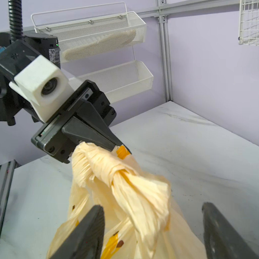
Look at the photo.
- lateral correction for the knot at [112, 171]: Left: 2.7 cm.
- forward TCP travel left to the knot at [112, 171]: 3.0 cm.
